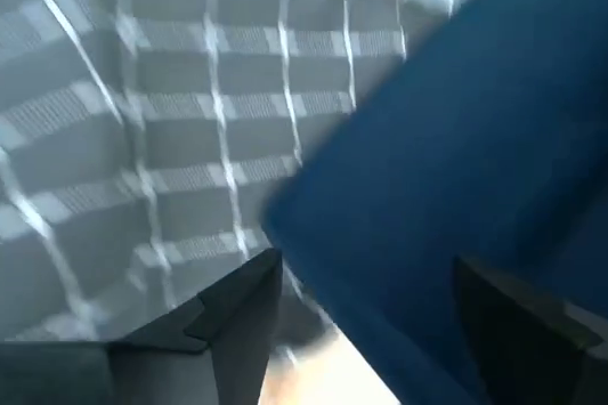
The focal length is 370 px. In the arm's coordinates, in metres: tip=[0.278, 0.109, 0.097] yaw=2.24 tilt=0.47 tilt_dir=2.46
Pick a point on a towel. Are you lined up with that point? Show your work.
Towel: pixel (140, 144)
Where the gripper would land: (263, 187)
Error right in the picture: about -0.058 m
Error up in the picture: about 0.027 m
Picture right, in the arm's axes = (cos(yaw), sin(yaw)) = (cos(2.24), sin(2.24)) = (-0.620, 0.784)
Picture up, in the arm's axes = (-sin(yaw), cos(yaw)) = (-0.784, -0.620)
Move = error right * picture right + error up * picture up = -0.058 * (-0.620, 0.784) + 0.027 * (-0.784, -0.620) = (0.015, -0.062) m
Goal = tip + move = (0.278, 0.109) + (0.015, -0.062) = (0.293, 0.047) m
Length of the move = sqrt(0.015^2 + (-0.062)^2) = 0.064 m
Lined up (within 0.02 m)? 0.064 >= 0.02, so no
